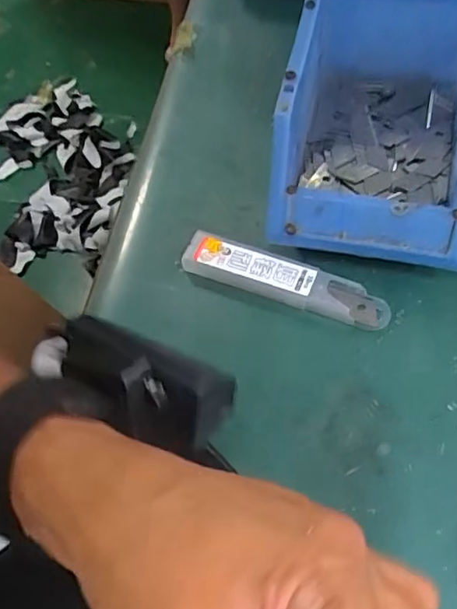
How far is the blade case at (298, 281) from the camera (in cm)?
32.4
